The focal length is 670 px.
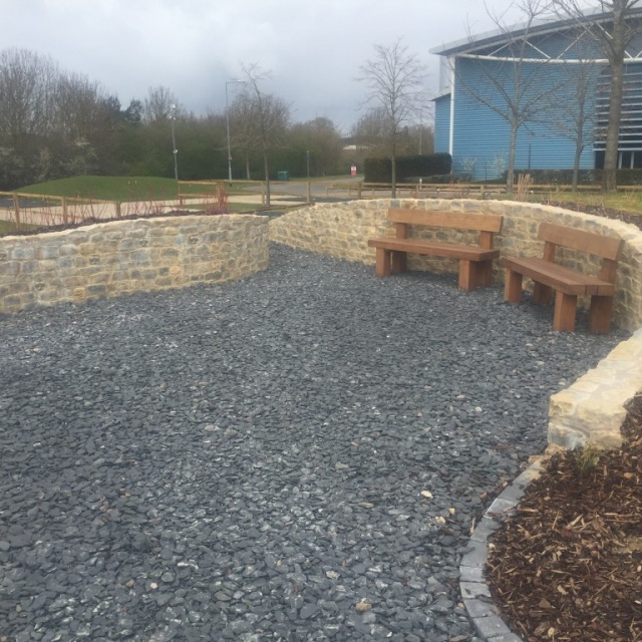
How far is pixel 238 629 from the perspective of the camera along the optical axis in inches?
103

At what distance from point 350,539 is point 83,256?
5934 mm

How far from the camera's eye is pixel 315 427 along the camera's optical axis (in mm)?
4477

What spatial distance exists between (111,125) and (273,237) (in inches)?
1263

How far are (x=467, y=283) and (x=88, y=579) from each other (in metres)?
6.44

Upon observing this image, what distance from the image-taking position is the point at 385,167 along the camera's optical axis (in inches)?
1358

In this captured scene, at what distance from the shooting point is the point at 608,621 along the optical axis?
95.7 inches

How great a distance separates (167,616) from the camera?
270 centimetres

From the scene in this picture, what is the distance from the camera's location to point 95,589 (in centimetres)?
284

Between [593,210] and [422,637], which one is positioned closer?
[422,637]

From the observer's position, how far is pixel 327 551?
313 centimetres

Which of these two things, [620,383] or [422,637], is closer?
[422,637]

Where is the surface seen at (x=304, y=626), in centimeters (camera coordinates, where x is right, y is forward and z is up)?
(-7, 264, -121)

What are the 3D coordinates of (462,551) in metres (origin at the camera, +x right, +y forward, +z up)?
(0.66, 3.07, -1.06)

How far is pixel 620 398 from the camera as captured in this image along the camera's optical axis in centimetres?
358

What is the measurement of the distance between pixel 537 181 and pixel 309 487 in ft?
87.0

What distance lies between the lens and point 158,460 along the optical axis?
4.00m

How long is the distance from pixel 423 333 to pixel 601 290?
1.69 meters

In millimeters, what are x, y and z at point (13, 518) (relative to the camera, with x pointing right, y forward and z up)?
(-1554, 3365, -996)

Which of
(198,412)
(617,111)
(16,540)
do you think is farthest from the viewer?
(617,111)

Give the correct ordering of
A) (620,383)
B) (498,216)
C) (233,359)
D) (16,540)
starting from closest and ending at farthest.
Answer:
(16,540) < (620,383) < (233,359) < (498,216)

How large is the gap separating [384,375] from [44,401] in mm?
2590

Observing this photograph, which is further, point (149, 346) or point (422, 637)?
point (149, 346)
